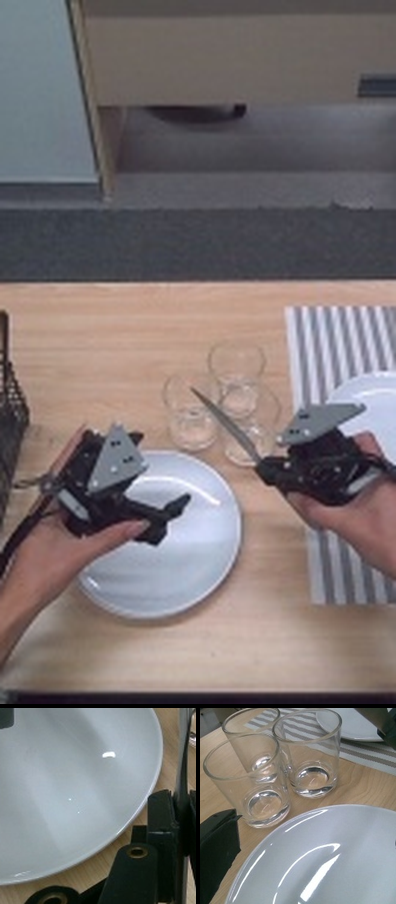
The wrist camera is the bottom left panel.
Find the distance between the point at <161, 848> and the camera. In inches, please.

2.9 in.

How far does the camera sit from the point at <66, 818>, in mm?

The point at <66, 818> sits about 194 mm away.

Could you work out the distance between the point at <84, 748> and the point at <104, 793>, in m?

It comes to 0.049 m.

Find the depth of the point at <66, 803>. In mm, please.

Looks like 201 mm.

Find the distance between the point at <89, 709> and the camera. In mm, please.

The depth is 237 mm.

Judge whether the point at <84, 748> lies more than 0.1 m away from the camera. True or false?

true

